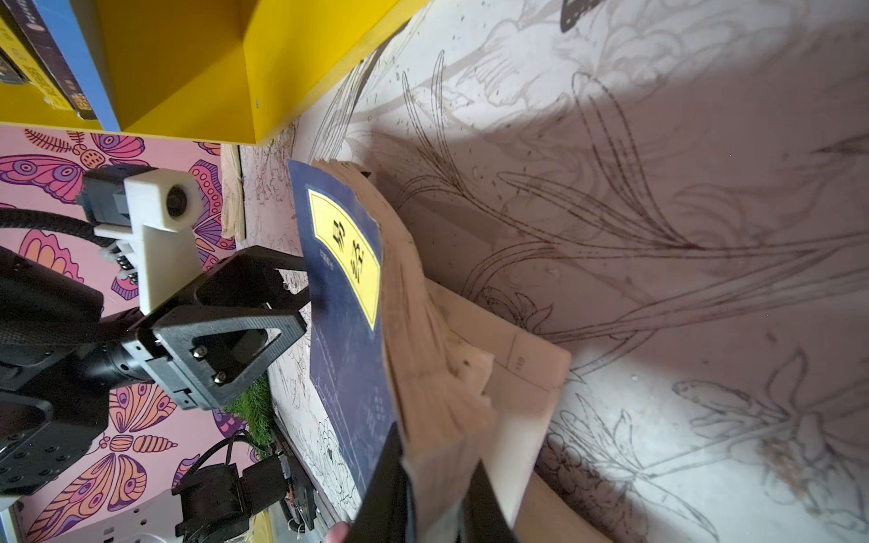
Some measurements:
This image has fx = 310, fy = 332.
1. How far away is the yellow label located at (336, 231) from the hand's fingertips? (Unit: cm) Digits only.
10.2
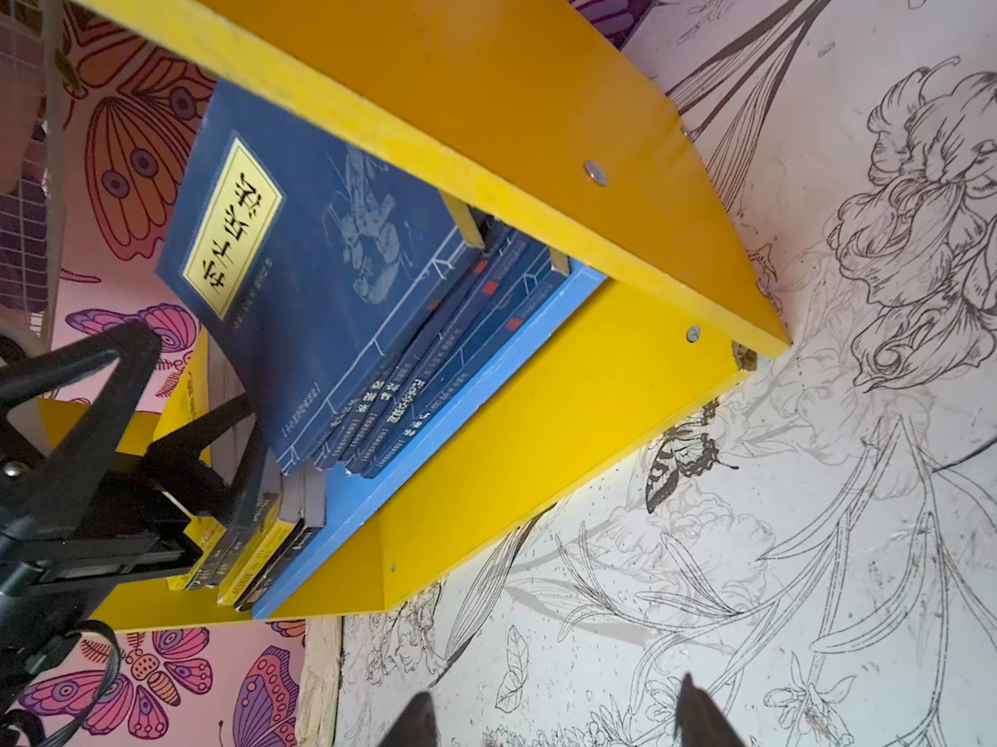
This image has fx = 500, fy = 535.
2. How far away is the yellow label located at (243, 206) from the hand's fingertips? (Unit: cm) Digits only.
24.6
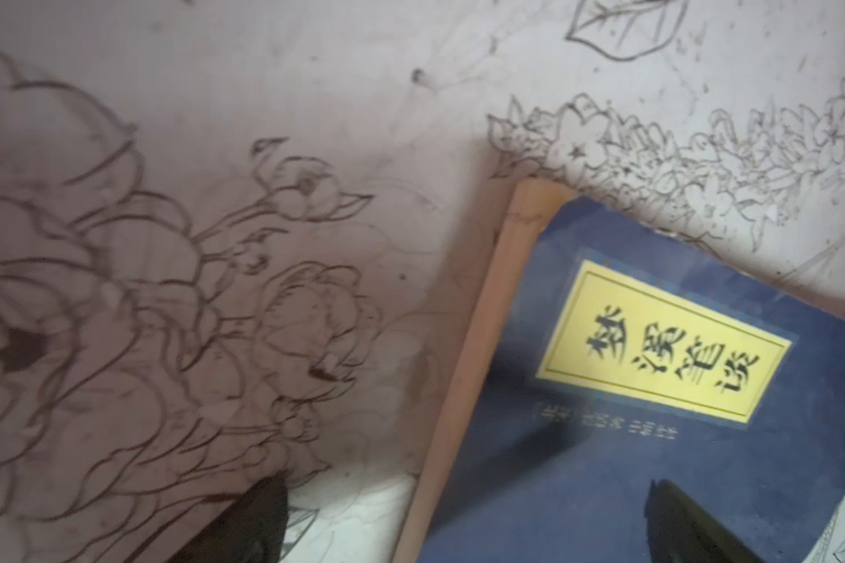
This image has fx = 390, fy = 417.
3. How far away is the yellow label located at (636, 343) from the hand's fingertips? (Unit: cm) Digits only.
6.1
